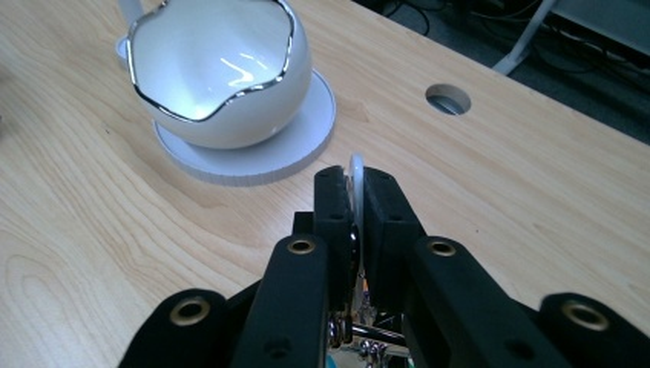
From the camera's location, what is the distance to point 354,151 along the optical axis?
0.309 meters

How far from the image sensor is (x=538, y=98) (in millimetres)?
369

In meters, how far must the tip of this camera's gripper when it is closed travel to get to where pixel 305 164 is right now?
0.183

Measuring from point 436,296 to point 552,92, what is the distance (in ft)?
5.611

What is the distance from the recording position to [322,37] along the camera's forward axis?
1.331 ft

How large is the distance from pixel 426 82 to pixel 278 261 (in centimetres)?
35.3

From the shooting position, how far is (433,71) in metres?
0.383

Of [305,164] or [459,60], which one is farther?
[459,60]

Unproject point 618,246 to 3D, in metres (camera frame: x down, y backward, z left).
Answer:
(0.052, -0.273, -0.243)

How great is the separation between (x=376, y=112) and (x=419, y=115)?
45mm

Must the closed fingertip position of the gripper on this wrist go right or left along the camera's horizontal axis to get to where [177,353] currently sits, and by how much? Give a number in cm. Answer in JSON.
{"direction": "left", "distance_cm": 3.1}

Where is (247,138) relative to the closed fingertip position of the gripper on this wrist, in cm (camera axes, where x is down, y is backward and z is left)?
(-4.0, -13.3, 6.5)

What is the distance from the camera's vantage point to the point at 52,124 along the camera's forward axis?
0.303m

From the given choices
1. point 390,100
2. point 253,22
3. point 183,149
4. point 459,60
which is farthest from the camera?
point 459,60

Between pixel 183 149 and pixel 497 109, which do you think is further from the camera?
pixel 497 109

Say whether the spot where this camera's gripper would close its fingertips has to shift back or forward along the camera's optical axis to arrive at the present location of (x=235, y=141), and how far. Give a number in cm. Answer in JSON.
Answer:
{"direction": "forward", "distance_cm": 13.2}

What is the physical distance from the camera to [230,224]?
259mm

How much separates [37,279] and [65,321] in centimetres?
3.9

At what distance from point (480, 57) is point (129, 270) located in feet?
5.463

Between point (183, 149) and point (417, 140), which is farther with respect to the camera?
point (417, 140)

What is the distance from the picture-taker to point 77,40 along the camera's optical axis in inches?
14.63

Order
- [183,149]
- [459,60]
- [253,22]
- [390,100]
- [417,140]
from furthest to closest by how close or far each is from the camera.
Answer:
[459,60]
[390,100]
[417,140]
[183,149]
[253,22]

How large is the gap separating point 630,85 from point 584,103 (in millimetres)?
297

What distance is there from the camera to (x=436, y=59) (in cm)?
39.7

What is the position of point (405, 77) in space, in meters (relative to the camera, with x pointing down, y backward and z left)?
(-0.120, -0.374, -0.091)

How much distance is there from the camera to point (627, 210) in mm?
293

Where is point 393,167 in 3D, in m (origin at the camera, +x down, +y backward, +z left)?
(-0.014, -0.301, -0.062)
